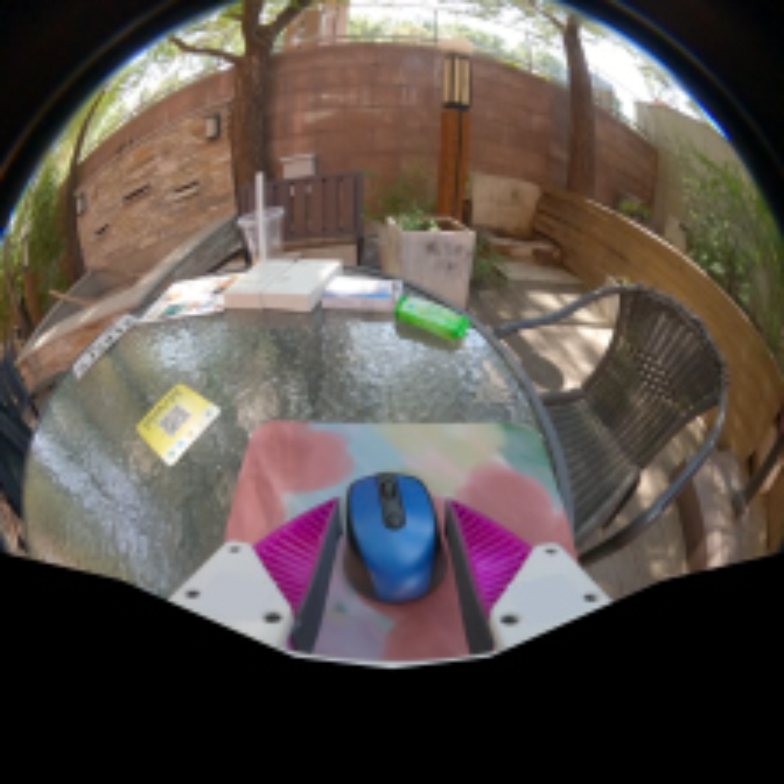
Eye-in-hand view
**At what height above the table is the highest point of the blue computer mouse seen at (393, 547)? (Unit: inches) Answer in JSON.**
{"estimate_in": 1.6}

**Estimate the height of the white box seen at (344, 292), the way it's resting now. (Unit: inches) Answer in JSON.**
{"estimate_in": 0.6}

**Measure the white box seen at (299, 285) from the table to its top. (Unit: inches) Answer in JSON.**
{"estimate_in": 1.0}

